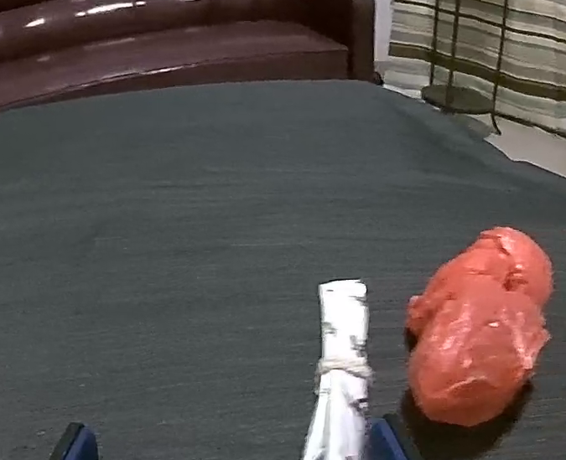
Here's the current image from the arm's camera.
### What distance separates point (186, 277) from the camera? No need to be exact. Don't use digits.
twenty-three centimetres

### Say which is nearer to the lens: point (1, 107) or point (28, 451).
point (28, 451)

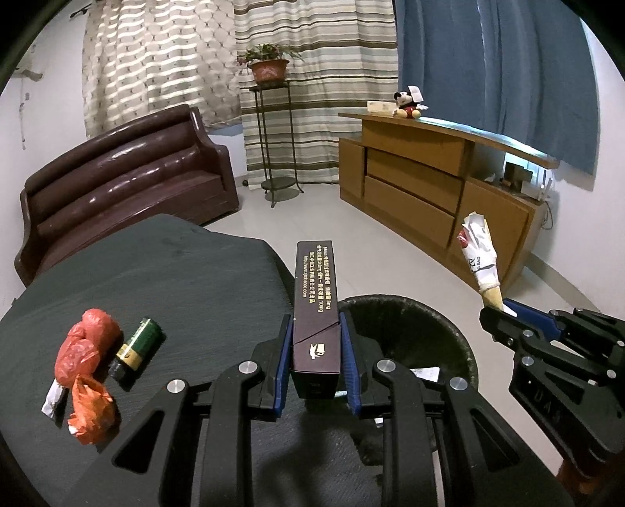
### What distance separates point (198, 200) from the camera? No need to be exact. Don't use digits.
one hundred forty-seven centimetres

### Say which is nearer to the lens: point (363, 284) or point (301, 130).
point (363, 284)

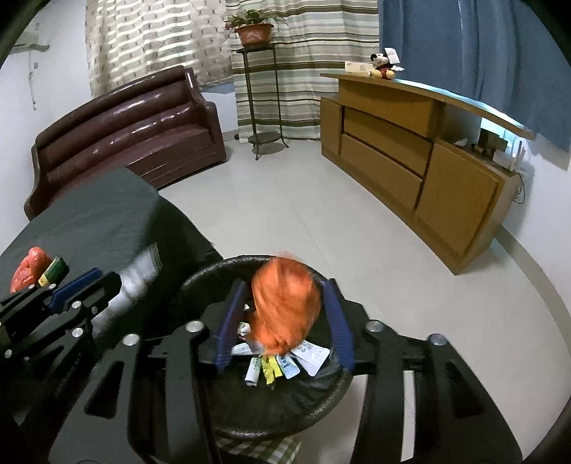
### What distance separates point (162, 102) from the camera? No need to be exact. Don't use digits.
one hundred fifty-two centimetres

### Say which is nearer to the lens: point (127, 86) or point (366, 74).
point (366, 74)

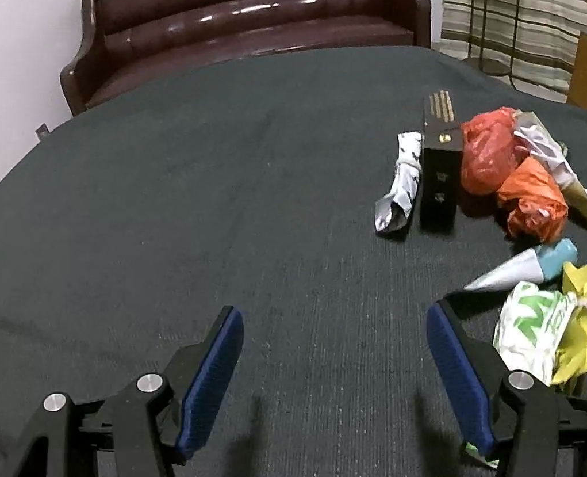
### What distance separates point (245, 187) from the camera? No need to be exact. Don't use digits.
twenty-five centimetres

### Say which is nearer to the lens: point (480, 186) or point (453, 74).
point (480, 186)

